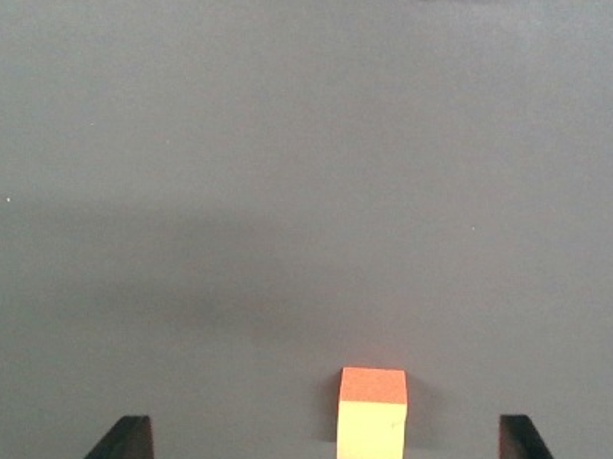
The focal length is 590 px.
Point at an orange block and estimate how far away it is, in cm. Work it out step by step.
Location: (371, 417)
Endpoints: (338, 413), (406, 417)
Apparent size = √((406 - 338)² + (417 - 413)²) = 68 px
Real size ≈ 6.0 cm
Depth = focal length · real size / apparent size = 590 · 6.0 / 68 = 52.1 cm
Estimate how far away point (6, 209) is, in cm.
54.0
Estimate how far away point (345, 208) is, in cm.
52.6
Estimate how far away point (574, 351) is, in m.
0.552
